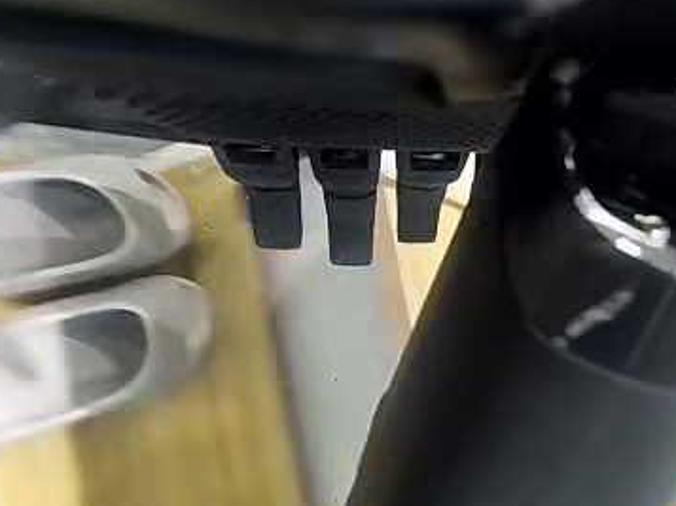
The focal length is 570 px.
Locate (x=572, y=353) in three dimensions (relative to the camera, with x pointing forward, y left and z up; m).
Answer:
(0.059, -0.025, -0.011)

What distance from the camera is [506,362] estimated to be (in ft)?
0.21

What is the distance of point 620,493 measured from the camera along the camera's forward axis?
0.07 meters

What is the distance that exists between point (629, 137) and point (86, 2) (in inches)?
2.19

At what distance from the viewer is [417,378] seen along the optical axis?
8.0 cm

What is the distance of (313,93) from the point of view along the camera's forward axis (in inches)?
2.70

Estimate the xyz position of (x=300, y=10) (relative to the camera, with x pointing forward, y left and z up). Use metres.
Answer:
(0.054, 0.003, 0.022)

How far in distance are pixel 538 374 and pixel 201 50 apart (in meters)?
0.05

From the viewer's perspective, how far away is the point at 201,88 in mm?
69

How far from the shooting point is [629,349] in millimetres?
57

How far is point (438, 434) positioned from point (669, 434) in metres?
0.03

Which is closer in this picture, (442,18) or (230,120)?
(442,18)

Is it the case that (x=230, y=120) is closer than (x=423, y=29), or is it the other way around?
(x=423, y=29)

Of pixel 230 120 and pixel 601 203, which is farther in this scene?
pixel 230 120

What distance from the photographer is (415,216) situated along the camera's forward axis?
0.17m

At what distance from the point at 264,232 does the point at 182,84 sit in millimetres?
85

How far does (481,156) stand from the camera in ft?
0.31

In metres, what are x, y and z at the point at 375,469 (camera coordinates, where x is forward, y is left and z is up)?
(0.091, -0.006, -0.034)

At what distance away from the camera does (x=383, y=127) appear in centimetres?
8.1

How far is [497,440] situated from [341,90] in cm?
4.6
